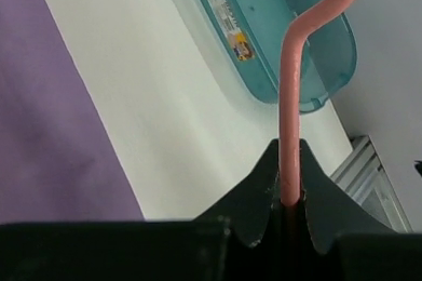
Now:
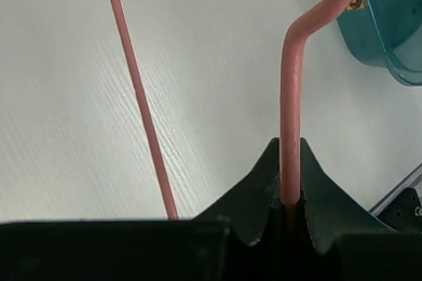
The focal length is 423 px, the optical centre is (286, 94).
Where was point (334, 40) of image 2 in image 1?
[236, 84]
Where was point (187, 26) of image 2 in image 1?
[112, 83]
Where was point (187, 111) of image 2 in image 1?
[118, 152]
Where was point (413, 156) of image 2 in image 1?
hidden
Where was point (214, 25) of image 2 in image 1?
[135, 81]
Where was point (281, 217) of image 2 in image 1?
on the gripper
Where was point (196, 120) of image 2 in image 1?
[127, 158]
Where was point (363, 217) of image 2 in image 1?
on the gripper
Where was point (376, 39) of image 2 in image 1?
[267, 79]
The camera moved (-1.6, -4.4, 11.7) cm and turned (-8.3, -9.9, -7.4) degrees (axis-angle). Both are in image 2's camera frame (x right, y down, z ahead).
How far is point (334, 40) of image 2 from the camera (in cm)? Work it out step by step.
Same point in image 1: (236, 84)
Lens distortion: small
Corrected for the turn = (236, 84) rotated by (8.3, 9.9, 7.4) degrees = (315, 21)
Shift in x = 315 - 334 = -19 px
Pixels from centre = 315 - 286 = 29 px
Depth = (focal length · move right - pixels from centre · move ahead) / shift = (423 · (-1.6) - 29 · 11.7) / (-19) = (-676.8 - 339.3) / (-19) = -1016.1 / (-19) = 53.5 cm
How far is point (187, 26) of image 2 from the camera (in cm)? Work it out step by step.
Same point in image 1: (112, 83)
Lens distortion: small
Corrected for the turn = (112, 83) rotated by (8.3, 9.9, 7.4) degrees = (197, 6)
Shift in y = 6 - 26 = -20 px
Pixels from centre = 6 - 94 = -88 px
Depth = (focal length · move down - pixels from centre · move ahead) / shift = (423 · (-4.4) - (-88) · 11.7) / (-20) = (-1861.2 - (-1029.6)) / (-20) = -831.6 / (-20) = 41.6 cm
